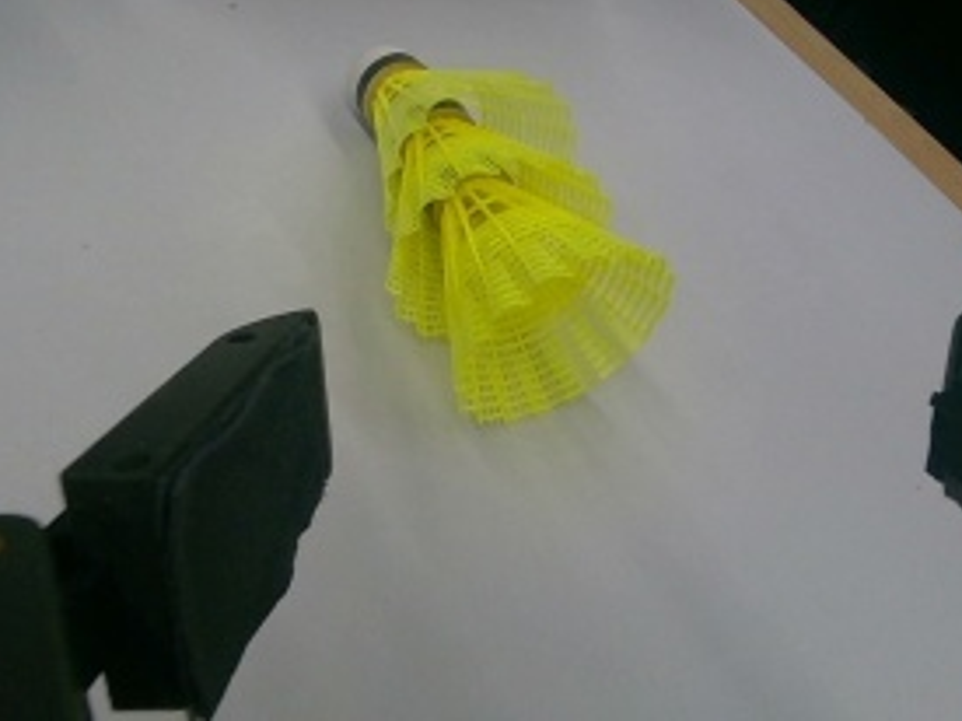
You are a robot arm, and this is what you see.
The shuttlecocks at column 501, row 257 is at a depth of 185 mm.
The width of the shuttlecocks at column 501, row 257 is 62 mm.
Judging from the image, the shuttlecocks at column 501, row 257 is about 125 mm long.
